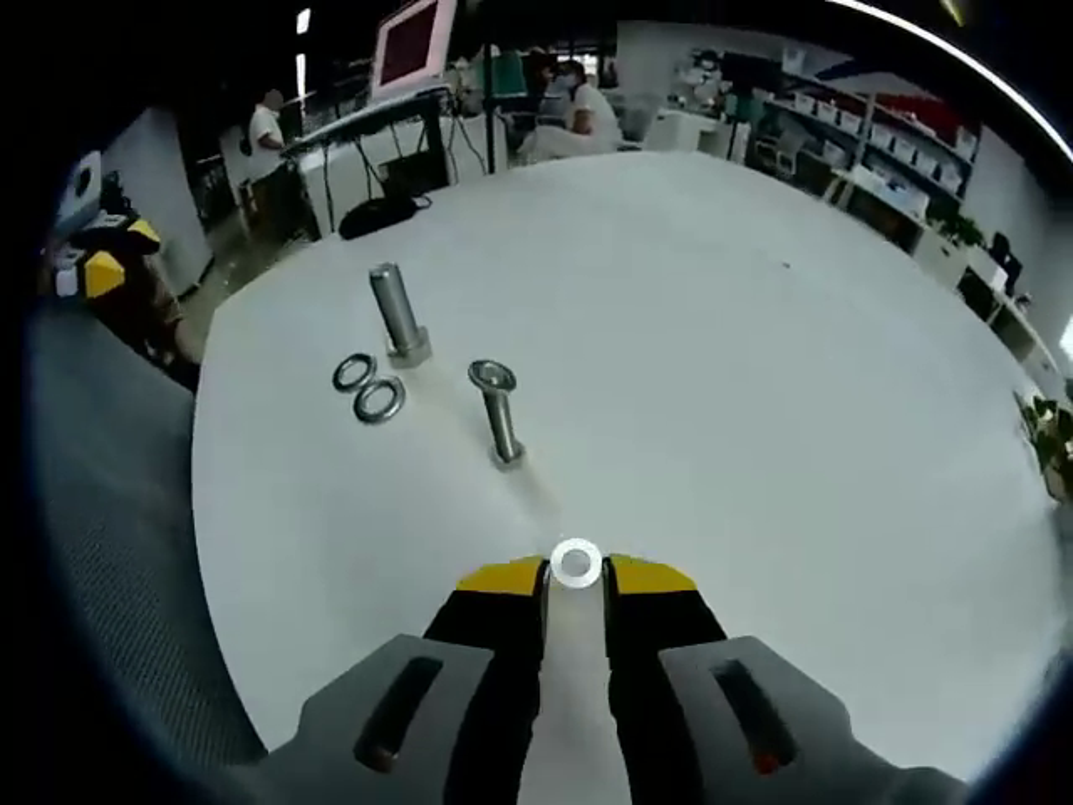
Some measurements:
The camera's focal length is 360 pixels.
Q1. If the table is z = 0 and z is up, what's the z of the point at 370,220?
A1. 18 millimetres

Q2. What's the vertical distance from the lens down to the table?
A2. 159 millimetres

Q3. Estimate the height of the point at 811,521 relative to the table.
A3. 0 millimetres

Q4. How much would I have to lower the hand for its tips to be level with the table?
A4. 26 millimetres

